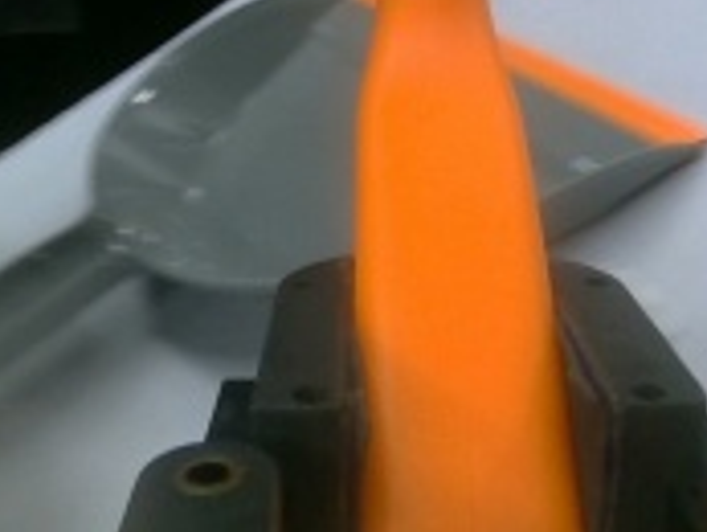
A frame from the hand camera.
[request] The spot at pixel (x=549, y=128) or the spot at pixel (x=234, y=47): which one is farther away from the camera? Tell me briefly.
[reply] The spot at pixel (x=234, y=47) is deeper.
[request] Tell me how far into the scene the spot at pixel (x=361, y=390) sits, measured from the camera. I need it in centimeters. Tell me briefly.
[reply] It's roughly 8.4 centimetres from the lens.
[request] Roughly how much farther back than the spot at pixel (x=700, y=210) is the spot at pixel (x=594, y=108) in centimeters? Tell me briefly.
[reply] It's 3.6 centimetres deeper.
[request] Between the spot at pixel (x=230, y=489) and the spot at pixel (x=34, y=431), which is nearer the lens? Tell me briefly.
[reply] The nearer one is the spot at pixel (x=230, y=489).
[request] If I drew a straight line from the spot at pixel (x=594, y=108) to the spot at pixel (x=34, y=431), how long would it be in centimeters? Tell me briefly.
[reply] Roughly 19.6 centimetres in a straight line.
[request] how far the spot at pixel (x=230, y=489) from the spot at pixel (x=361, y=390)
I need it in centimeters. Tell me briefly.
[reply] 2.0 centimetres
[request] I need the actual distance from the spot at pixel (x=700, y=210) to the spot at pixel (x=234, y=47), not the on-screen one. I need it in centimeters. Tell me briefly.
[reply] approx 19.4 centimetres
